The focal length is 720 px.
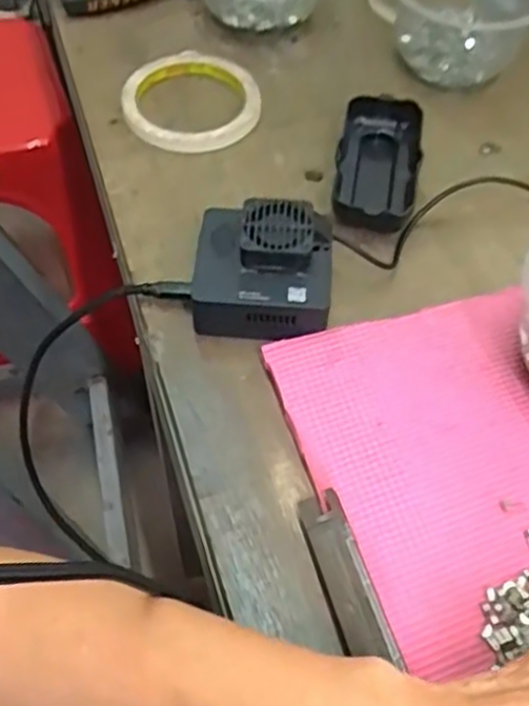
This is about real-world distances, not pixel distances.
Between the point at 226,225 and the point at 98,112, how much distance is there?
16.6 centimetres

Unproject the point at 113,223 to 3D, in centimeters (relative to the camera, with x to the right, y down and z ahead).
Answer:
(-10.1, -8.5, 48.7)

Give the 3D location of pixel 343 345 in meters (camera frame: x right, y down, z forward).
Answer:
(0.044, -0.004, 0.407)

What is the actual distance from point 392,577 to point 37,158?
75.9 cm

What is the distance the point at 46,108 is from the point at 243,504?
73.4 centimetres

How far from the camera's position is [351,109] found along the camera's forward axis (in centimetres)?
51.3

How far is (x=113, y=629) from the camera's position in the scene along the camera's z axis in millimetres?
272

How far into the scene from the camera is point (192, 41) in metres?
0.58

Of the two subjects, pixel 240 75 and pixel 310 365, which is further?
pixel 240 75

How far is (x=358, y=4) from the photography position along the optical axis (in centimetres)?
58.9

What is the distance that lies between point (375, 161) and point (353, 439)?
23.3 cm

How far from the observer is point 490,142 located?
0.53m

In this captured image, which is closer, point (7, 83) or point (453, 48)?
point (453, 48)

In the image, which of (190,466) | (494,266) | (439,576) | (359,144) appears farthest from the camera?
(359,144)

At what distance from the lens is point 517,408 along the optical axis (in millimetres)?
391

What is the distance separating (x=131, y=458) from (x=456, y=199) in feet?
2.50

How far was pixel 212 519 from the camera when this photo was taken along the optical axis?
0.36m

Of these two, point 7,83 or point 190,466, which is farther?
point 7,83

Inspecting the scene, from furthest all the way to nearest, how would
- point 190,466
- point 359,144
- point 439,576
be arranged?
point 359,144 > point 190,466 > point 439,576

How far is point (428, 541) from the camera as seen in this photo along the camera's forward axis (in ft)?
1.14

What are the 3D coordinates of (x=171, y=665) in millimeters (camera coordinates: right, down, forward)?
(-35, 117, 261)

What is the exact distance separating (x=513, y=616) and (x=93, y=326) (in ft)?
2.75

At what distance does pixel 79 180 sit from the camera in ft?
2.93
